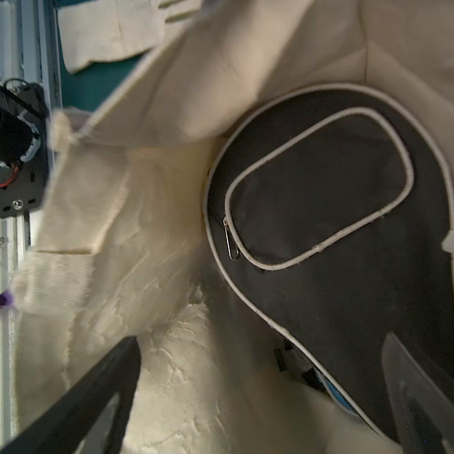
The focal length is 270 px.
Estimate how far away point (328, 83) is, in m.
0.24
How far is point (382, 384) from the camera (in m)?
0.21
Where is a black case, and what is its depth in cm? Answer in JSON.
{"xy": [325, 191], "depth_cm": 23.4}
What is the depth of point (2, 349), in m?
0.34
